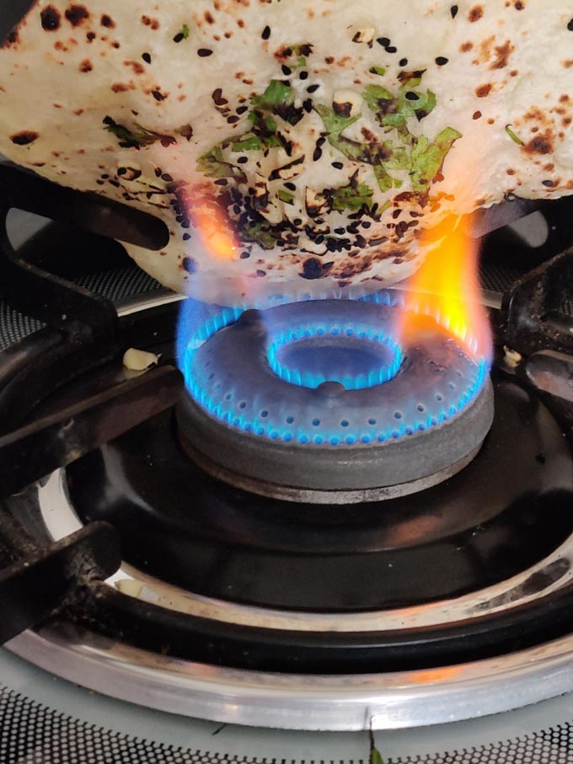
Estimate the physical length of the burner center hole from the picture. Answer in cm.
about 4.5 cm
How long is the round burner base from one end to the other (cm)?
about 8.6 cm
Which of the burner center hole and the round burner base is at the front, depth-wise?
the round burner base
